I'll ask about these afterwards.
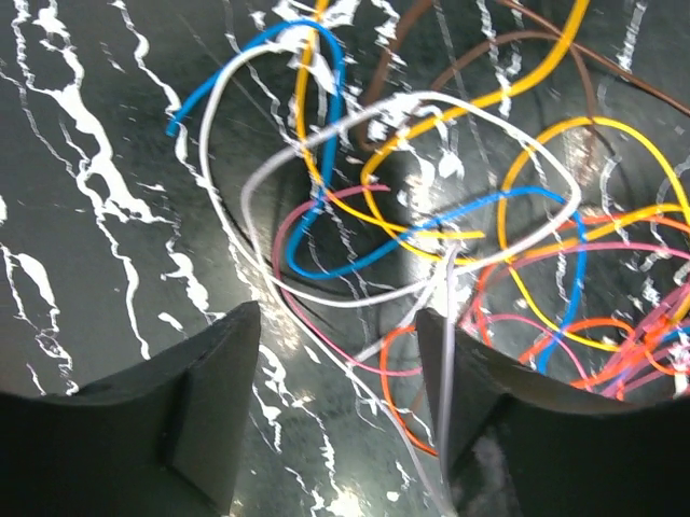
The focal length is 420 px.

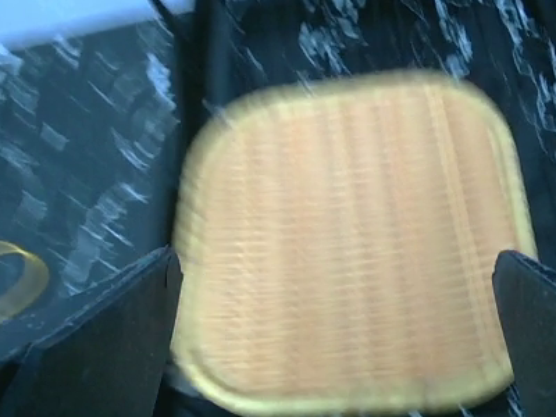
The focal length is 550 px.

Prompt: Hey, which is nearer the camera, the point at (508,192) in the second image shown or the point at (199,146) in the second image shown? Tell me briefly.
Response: The point at (508,192) in the second image shown.

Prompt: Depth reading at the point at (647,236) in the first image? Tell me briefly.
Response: Estimated at 187 mm.

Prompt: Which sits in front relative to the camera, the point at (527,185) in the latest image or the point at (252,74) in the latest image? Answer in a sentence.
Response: The point at (527,185) in the latest image is nearer.

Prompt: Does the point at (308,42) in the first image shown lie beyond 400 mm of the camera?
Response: nope

